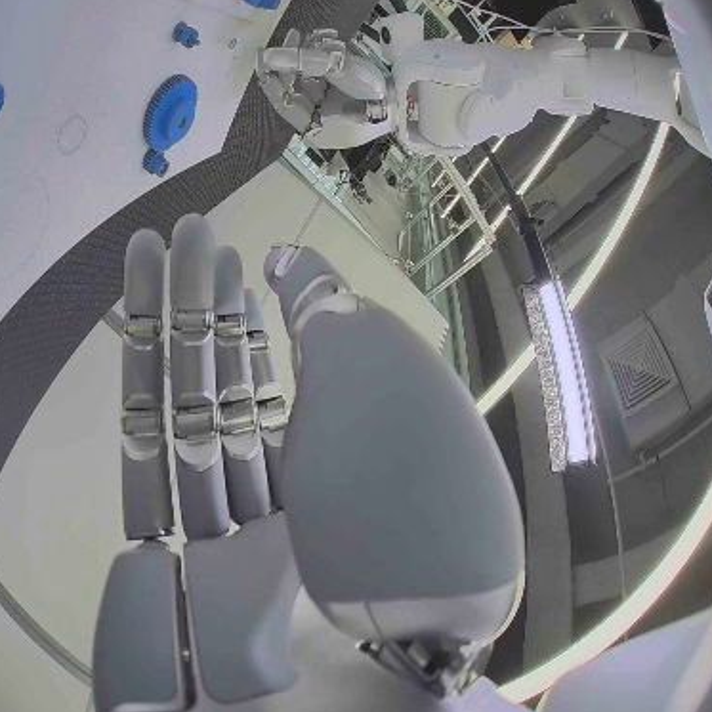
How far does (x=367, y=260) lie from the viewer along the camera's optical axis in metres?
1.279

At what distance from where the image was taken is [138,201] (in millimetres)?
205

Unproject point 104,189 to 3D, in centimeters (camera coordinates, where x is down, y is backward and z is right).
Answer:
(-12.1, -13.8, -21.6)

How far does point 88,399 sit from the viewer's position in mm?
501

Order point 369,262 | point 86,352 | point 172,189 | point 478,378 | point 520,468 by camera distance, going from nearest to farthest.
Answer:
1. point 172,189
2. point 86,352
3. point 369,262
4. point 520,468
5. point 478,378

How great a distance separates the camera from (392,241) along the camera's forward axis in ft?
9.275

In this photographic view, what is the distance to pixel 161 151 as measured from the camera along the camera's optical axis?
174 millimetres

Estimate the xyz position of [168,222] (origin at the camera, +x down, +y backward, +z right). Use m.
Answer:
(-0.165, -0.304, -0.276)

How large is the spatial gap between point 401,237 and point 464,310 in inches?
39.01

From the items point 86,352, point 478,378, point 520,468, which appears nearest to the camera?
point 86,352

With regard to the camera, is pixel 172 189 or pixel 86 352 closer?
pixel 172 189

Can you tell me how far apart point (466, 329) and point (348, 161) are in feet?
6.272

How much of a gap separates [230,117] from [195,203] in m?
0.142

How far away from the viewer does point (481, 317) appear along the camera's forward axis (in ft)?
9.084

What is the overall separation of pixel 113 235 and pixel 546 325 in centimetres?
84.2

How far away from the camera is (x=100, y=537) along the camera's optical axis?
0.479m

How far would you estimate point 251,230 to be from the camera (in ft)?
3.439

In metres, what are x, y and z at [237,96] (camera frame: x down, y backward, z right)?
(-0.282, -0.255, -0.147)

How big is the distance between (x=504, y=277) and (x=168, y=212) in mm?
3140

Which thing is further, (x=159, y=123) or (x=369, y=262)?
(x=369, y=262)

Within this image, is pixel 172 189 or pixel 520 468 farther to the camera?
pixel 520 468

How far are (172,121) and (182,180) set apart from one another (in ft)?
0.463

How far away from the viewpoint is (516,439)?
6.976ft
